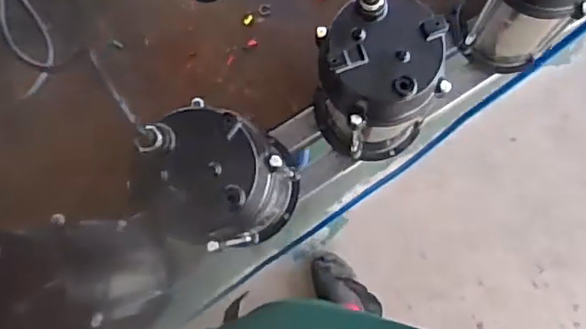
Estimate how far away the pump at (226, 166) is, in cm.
63.0
